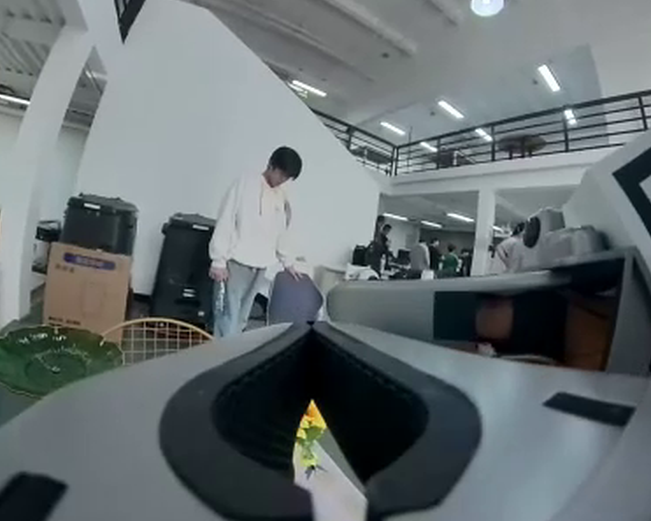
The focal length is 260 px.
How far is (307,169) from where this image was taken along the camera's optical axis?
330.7 cm

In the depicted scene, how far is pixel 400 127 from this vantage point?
8348mm

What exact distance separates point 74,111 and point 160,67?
274.1cm

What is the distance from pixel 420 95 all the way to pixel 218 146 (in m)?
6.650

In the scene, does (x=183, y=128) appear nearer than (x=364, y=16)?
Yes

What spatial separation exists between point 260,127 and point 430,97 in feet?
20.321

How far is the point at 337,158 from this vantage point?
355.3 cm

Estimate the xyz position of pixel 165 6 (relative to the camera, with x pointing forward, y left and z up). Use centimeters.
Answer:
(187.2, 190.1, 292.3)

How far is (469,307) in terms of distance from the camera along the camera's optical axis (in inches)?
3.91

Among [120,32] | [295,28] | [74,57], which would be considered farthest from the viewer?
[295,28]

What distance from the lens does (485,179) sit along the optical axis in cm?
429.2

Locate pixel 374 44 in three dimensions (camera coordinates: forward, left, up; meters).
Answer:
(5.201, -1.363, 5.311)

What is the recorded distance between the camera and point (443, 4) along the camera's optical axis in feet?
11.846

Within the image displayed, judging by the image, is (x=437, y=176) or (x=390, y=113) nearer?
(x=437, y=176)

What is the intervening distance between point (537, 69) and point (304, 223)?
6.864m

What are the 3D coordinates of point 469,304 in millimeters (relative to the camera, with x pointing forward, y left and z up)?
(99, -55, -19)

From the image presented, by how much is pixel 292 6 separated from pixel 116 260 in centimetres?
631.3

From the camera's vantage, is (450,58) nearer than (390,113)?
Yes

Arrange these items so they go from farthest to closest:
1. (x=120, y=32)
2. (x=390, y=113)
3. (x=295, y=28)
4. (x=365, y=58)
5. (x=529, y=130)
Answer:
(x=390, y=113) → (x=365, y=58) → (x=295, y=28) → (x=529, y=130) → (x=120, y=32)

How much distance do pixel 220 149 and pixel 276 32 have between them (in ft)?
16.804

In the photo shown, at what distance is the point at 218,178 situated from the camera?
105.99 inches

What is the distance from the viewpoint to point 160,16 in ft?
6.183

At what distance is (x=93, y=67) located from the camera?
1.591 metres
